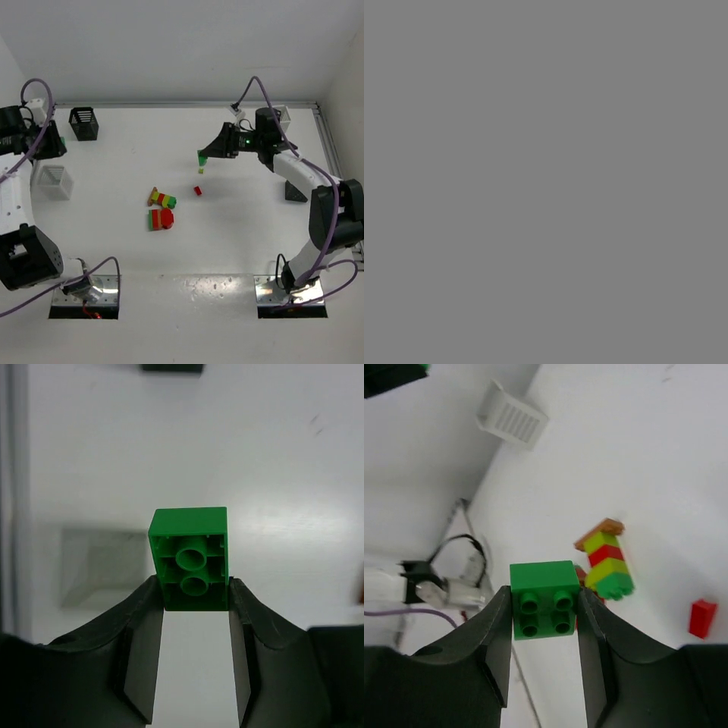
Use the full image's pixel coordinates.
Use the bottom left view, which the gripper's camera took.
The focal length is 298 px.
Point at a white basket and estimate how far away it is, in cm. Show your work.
Position in the image: (97, 564)
Edge pixels: (61, 567), (146, 571)
Apparent size = √((146 − 61)² + (571 − 567)²) = 85 px
True size ≈ 10.3 cm
Depth = focal length × true size / apparent size = 298 × 10.3 / 85 = 36.1 cm
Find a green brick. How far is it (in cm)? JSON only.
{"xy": [189, 543], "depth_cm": 12.2}
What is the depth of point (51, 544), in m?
0.35
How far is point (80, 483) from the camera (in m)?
0.35
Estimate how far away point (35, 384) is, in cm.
33.8
